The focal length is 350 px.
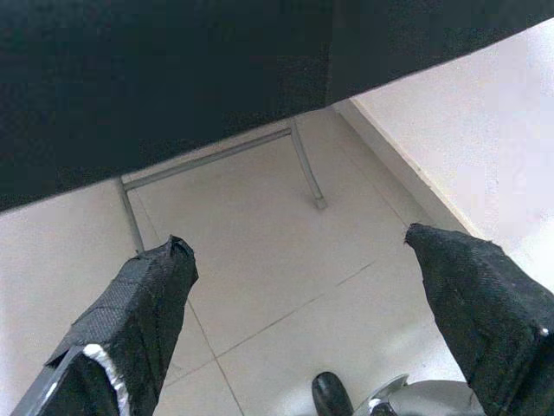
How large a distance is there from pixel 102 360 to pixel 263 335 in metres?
0.739

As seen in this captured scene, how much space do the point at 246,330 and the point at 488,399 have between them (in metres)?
0.731

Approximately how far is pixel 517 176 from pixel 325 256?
424mm

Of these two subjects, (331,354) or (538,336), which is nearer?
(538,336)

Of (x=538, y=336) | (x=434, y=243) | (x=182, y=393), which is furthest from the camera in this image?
(x=182, y=393)

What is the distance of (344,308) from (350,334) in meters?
0.057

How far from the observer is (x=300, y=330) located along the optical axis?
2.515ft

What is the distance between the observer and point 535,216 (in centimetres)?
68.1

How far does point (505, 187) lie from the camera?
27.94 inches

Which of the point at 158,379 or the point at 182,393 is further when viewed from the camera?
the point at 182,393

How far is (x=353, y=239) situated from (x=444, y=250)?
788 mm

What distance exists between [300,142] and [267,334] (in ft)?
1.541

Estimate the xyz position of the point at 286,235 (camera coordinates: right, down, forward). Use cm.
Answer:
(1.4, 6.6, 85.0)

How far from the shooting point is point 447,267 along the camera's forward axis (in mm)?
84

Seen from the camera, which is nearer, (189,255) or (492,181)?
(189,255)

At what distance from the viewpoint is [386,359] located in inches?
29.64

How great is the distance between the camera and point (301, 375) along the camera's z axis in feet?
2.379

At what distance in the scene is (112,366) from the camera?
61mm

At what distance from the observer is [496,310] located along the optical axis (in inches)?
2.64

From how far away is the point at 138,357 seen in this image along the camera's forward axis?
2.67 inches

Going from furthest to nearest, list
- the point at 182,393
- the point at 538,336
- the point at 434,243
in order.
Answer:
the point at 182,393, the point at 434,243, the point at 538,336

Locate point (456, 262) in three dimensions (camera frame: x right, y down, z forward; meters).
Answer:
(0.040, 0.012, 0.080)

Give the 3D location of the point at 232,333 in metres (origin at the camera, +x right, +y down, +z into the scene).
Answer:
(-0.104, 0.268, 0.752)
